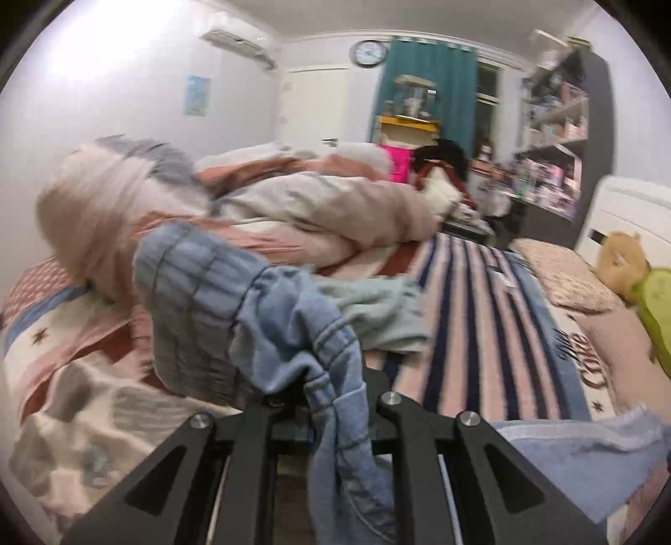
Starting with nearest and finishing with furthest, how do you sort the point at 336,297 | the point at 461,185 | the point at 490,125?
the point at 336,297, the point at 461,185, the point at 490,125

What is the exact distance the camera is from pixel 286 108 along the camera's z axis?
2.79 metres

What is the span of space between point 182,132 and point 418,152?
6.868 ft

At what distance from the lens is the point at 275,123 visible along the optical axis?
9.523 feet

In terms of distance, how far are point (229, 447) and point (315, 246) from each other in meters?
0.52

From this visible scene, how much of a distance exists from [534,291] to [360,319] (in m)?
0.73

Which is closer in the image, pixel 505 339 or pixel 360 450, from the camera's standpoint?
pixel 360 450

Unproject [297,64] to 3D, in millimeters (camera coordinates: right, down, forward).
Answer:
(-475, -2845, 2441)

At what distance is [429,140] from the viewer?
2.27 meters

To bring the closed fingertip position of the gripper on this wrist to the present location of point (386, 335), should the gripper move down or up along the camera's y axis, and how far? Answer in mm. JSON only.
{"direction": "down", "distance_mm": 44}

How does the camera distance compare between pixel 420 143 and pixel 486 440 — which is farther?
pixel 420 143

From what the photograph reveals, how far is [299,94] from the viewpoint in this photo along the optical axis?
2.64 meters

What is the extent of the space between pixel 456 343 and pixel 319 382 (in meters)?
0.44

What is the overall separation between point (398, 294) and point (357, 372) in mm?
335

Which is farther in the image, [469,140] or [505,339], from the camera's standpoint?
[469,140]

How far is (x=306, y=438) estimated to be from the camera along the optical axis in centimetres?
6.6

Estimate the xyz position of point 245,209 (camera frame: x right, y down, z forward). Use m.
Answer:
(-0.188, -0.154, 0.512)

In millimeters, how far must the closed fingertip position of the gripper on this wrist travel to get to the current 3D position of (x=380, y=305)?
252

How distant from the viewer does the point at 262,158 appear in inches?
22.66

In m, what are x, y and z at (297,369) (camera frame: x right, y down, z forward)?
(-0.011, 0.028, 0.078)

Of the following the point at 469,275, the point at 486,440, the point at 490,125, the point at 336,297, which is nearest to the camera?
the point at 486,440

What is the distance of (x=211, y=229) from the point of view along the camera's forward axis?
34.9 centimetres

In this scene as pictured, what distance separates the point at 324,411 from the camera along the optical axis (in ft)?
0.24

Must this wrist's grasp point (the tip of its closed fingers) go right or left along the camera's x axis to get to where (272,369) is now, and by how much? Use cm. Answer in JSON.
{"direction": "left", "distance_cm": 1.9}

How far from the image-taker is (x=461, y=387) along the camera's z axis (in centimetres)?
33.5

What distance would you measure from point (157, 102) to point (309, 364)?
247.1cm

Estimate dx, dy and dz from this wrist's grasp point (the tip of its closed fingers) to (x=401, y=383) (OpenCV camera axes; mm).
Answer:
(97, 109, 206)
